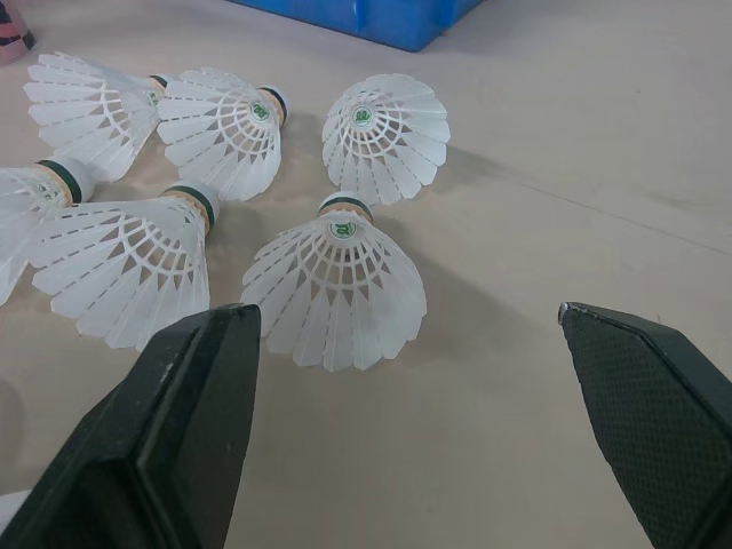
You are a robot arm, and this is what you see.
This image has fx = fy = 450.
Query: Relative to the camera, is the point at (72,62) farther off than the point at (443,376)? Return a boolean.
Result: True
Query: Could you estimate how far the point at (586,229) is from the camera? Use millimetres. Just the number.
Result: 216
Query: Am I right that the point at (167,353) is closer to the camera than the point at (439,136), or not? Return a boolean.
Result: True
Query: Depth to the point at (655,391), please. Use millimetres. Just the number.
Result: 69
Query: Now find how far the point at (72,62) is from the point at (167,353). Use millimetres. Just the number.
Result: 226
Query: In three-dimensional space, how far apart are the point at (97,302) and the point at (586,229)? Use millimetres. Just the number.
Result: 216
